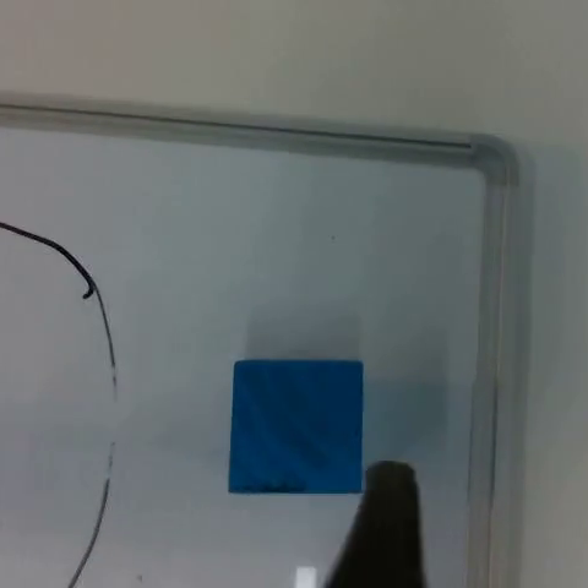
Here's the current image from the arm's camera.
- the blue cube how wide
(Unit: centimeters) Tell me briefly.
- I'd say 4.8 centimetres.
